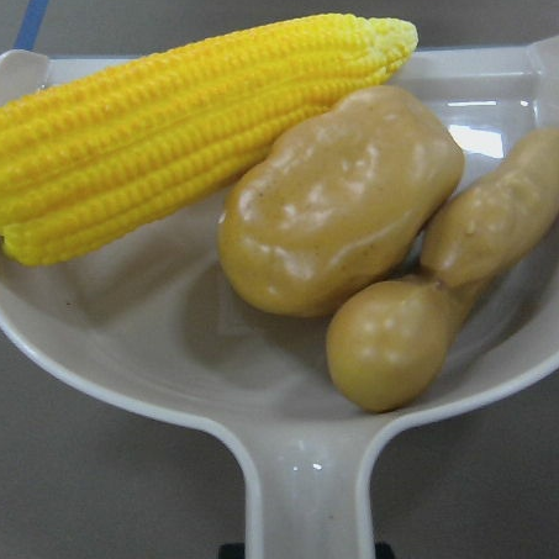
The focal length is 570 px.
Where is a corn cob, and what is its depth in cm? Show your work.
Pixel: (89, 158)
Opposite edges: (116, 65), (169, 213)
Apparent size = √((169 − 116)² + (213 − 65)²) = 157 px
Real size ≈ 4.8 cm
Depth = focal length × real size ÷ apparent size = 570 × 4.8 ÷ 157 = 17.4 cm
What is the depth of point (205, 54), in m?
0.18
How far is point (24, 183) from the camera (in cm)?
16.3
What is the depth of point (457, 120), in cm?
22.8
